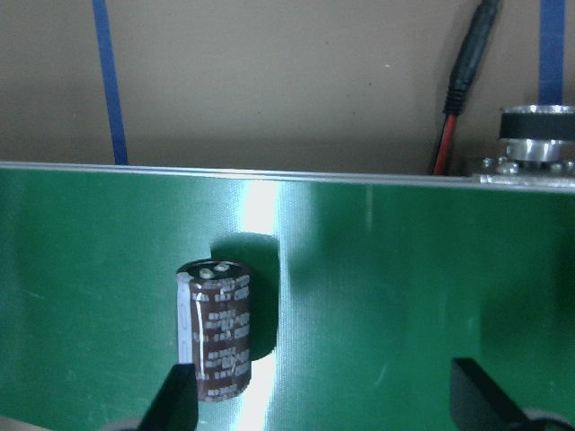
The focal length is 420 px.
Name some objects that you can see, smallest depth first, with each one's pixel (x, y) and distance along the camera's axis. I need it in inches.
- silver metal cylinder: [530, 133], 6.2 in
- brown cylindrical capacitor: [219, 292], 6.3 in
- black cable connector: [464, 72], 7.6 in

